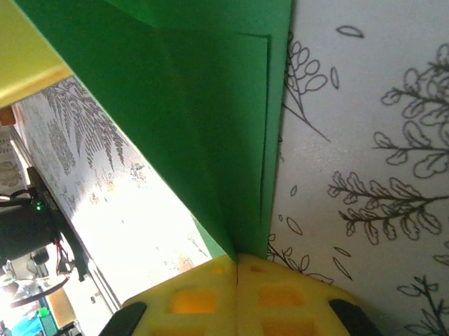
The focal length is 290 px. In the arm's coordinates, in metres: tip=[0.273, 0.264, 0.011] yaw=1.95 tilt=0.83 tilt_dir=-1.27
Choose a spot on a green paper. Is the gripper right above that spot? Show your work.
Green paper: at (182, 56)
Spot straight below the gripper: (242, 264)
Gap right in the image: about -0.013 m
Gap up in the image: about 0.064 m
Image right, in the arm's axes = (cos(yaw), sin(yaw)) = (cos(1.95), sin(1.95)) = (-0.370, 0.929)
Image up, in the arm's axes = (-sin(yaw), cos(yaw)) = (-0.929, -0.370)
Move = gap right * image right + gap up * image up = -0.013 * (-0.370, 0.929) + 0.064 * (-0.929, -0.370) = (-0.055, -0.036) m
Goal = tip + move = (0.273, 0.264) + (-0.055, -0.036) = (0.218, 0.228) m
Distance to move = sqrt((-0.055)^2 + (-0.036)^2) = 0.066 m
Lined up (within 0.02 m)? 0.066 >= 0.02, so no
